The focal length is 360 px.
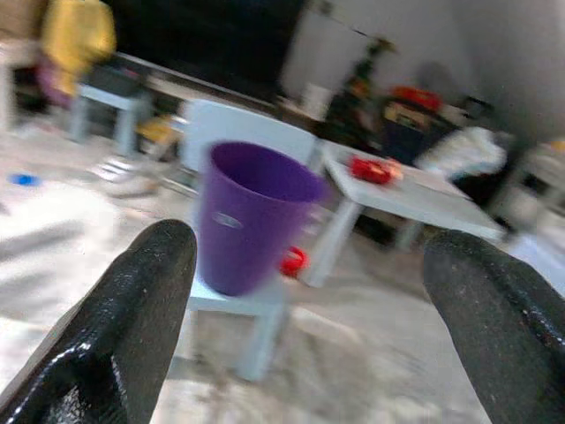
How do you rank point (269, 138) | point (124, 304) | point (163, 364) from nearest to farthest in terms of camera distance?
point (124, 304) < point (163, 364) < point (269, 138)

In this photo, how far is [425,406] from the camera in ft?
3.756

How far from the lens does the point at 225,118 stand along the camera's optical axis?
948 millimetres

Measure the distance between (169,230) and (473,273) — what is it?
2.87 inches

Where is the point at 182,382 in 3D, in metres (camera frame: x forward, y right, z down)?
(0.945, -0.268, 0.453)

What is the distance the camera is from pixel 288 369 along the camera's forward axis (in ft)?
3.557

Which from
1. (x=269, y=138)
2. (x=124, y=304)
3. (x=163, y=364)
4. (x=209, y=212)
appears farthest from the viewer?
(x=269, y=138)

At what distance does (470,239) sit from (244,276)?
77.7cm

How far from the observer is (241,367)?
0.998 metres

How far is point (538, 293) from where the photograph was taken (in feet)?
0.218

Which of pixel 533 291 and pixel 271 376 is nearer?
pixel 533 291

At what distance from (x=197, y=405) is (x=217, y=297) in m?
0.298

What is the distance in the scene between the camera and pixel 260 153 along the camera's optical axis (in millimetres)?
910

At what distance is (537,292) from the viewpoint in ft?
0.219

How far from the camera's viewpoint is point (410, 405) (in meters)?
1.132

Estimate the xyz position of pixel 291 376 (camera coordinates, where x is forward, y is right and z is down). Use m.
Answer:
(1.068, 0.025, 0.493)

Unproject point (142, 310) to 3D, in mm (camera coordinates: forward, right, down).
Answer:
(63, -25, 18)

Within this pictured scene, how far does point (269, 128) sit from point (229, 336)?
64.3 centimetres

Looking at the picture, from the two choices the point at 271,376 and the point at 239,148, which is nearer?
the point at 239,148

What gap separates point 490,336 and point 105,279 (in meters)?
0.078

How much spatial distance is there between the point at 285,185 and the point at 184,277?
0.840 m

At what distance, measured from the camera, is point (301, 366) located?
3.653 ft

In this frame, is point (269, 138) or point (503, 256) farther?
point (269, 138)
